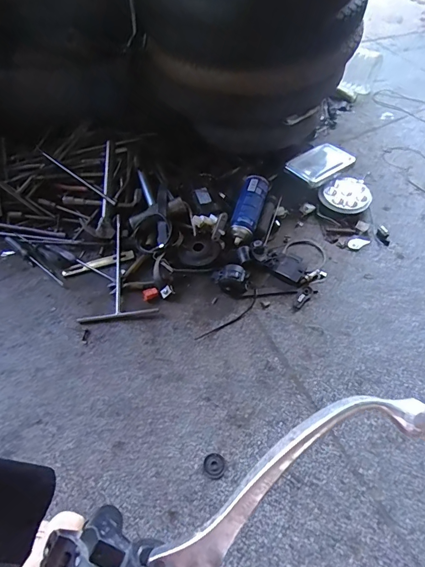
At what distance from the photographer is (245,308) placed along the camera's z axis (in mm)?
858

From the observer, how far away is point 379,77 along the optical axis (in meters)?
1.345

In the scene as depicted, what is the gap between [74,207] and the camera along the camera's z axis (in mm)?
1022

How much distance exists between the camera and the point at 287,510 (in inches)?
24.96

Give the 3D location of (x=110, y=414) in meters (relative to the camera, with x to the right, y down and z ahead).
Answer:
(-0.202, 0.257, 0.746)

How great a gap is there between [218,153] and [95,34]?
43.2 cm

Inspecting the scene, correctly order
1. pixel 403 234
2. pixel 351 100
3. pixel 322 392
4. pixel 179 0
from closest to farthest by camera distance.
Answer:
pixel 322 392 → pixel 179 0 → pixel 403 234 → pixel 351 100

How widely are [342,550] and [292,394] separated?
0.837ft

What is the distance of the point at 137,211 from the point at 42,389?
480 millimetres

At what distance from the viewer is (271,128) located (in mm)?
1000

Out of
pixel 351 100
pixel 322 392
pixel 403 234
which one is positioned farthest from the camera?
pixel 351 100

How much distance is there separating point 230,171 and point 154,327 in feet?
1.662

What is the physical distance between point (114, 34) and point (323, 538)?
1195 mm

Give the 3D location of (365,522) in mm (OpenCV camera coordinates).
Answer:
(251, 393, 622)

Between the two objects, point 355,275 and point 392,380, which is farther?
point 355,275

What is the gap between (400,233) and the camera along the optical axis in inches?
37.88

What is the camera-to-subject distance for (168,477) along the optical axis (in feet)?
2.211

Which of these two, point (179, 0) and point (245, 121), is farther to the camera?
point (245, 121)

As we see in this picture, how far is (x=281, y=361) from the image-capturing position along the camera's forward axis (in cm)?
78.9

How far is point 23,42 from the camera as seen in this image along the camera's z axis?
0.988m

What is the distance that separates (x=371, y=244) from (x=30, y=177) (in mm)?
912

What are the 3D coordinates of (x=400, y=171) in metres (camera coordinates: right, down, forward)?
(0.539, -0.319, 1.084)

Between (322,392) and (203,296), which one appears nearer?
(322,392)
